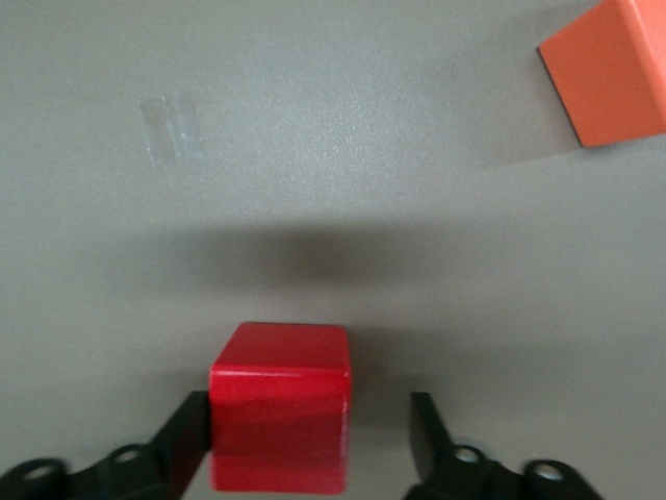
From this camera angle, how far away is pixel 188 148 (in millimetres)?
170

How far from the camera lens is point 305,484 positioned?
0.489ft

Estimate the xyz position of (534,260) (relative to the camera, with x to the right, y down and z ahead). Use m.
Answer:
(0.089, 0.003, 0.181)

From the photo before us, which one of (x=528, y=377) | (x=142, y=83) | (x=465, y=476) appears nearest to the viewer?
(x=465, y=476)

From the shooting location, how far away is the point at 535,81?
169mm

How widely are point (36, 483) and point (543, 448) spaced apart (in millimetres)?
204

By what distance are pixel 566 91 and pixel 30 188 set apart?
0.227m

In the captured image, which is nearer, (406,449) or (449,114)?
(449,114)

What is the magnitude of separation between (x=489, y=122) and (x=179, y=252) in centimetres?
14.5

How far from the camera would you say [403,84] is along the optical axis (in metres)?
0.168

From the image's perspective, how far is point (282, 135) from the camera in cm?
17.0

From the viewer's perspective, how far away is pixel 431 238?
0.178 m

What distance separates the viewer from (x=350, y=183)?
0.570 feet

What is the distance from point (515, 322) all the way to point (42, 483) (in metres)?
0.179

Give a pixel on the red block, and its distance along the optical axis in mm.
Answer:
(279, 423), 144 mm

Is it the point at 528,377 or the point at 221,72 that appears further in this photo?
the point at 528,377

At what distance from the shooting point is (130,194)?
17.2 centimetres

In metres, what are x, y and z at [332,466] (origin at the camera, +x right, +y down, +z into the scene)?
(-0.001, 0.078, 0.147)
